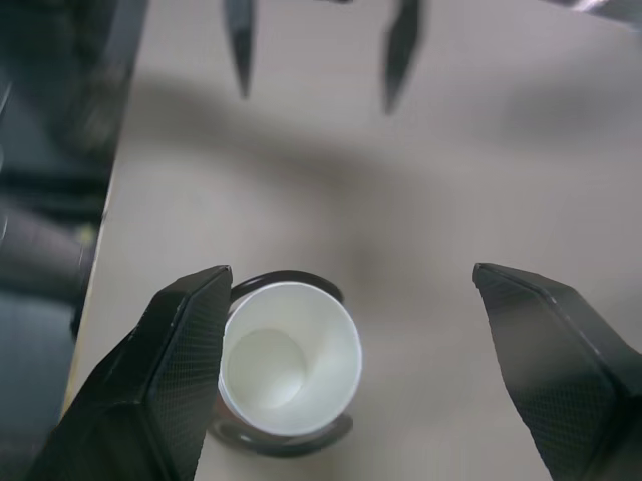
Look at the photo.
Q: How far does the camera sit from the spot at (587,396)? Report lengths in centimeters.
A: Around 6.3 cm.
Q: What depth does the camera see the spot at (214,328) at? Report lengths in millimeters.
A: 88 mm, roughly.
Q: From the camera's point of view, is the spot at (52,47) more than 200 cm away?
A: No
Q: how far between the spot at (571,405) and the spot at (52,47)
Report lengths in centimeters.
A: approx 120.3 cm
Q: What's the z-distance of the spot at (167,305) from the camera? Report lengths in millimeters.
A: Somewhere near 74 mm.
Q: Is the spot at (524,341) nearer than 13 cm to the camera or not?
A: Yes
